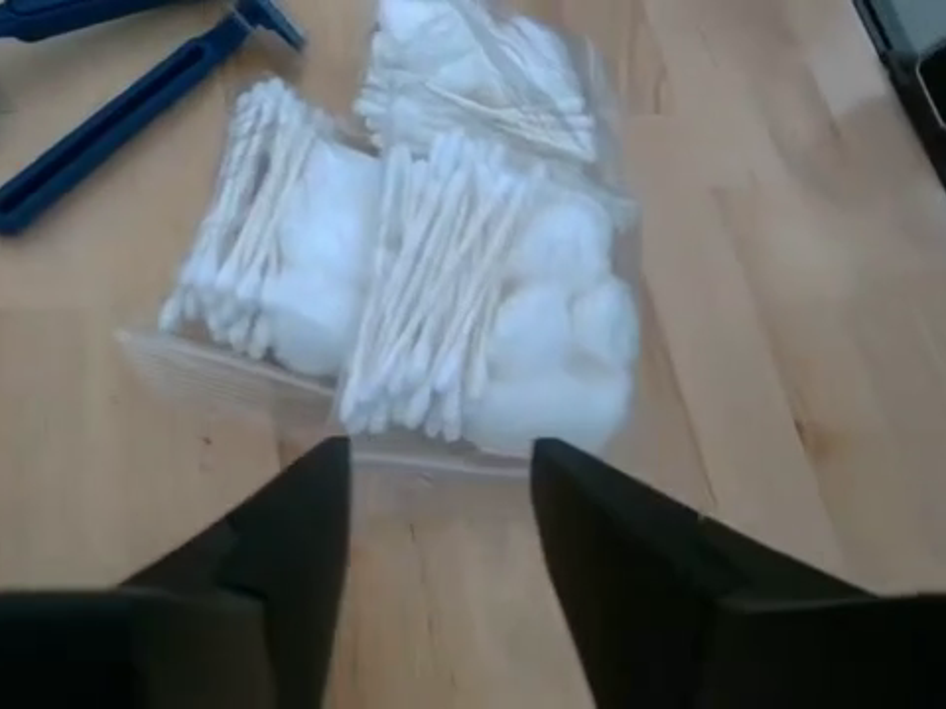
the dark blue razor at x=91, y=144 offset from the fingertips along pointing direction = 9.1 cm
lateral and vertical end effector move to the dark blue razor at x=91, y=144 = left: 9.3 cm, up: 5.2 cm
